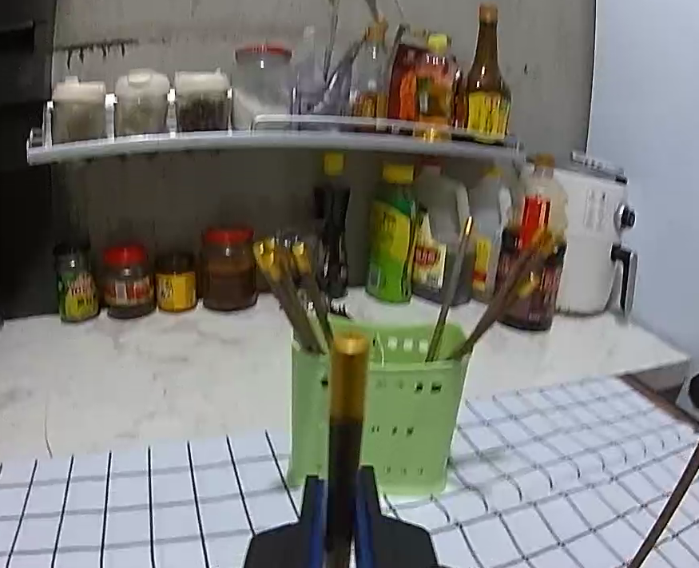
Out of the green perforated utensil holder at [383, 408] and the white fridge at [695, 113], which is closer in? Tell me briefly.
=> The green perforated utensil holder is the nearer one.
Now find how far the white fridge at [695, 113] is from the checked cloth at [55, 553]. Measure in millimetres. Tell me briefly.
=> Looks like 1134 mm.
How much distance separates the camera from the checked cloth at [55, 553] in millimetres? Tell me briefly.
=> It's 281 mm away.
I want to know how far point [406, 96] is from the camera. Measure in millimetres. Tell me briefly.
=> 800 mm from the camera.
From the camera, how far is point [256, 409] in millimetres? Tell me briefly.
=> Somewhere near 517 mm.
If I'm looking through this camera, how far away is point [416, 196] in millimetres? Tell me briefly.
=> Roughly 859 mm from the viewpoint.
